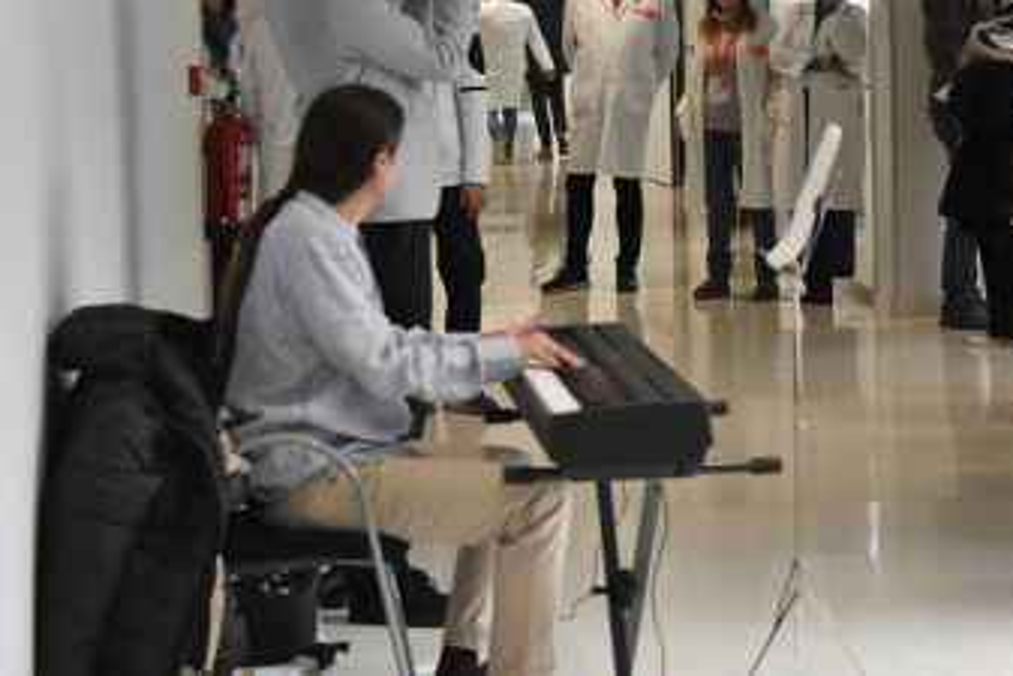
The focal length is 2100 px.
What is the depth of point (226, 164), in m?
5.55
